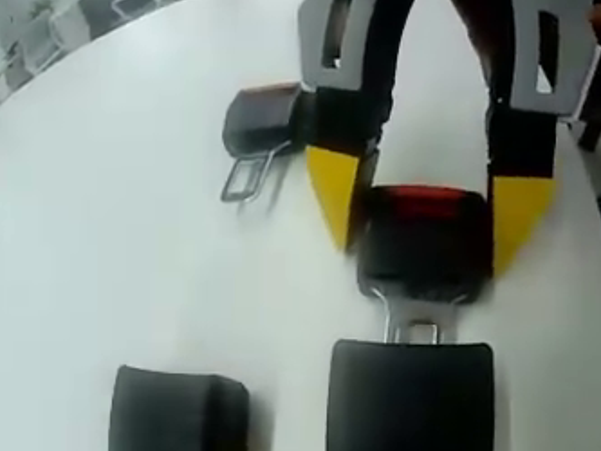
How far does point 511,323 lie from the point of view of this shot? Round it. Approx. 13 cm.
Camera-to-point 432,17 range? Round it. Approx. 30 cm.
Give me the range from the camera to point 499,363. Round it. Approx. 12 cm.
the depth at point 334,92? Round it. Approx. 13 cm.
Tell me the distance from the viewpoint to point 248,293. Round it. Approx. 17 cm.
